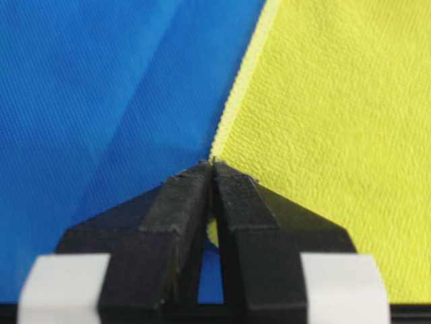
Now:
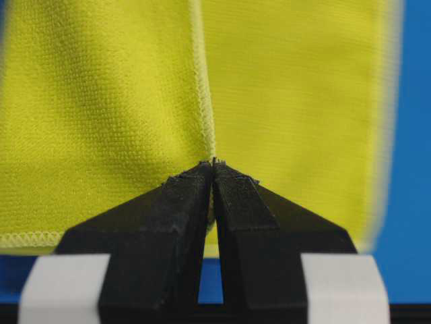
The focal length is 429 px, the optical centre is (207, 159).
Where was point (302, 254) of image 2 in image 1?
on the gripper
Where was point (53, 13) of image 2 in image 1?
out of view
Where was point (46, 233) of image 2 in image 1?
out of view
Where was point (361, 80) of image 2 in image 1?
out of view
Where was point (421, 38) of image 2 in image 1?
out of view
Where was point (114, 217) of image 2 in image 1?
on the gripper
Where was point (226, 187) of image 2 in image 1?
on the gripper
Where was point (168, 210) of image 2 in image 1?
on the gripper
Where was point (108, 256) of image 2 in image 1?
on the gripper
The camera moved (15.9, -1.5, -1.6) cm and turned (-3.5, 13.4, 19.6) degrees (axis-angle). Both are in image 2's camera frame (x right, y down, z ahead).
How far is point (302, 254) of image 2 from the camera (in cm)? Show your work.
Same point in image 1: it moves with the camera, so can't triangulate
Depth by eye ~ 7.7 cm
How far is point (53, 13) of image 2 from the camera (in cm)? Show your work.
Same point in image 1: out of view, so can't triangulate
Depth by eye ~ 17.2 cm
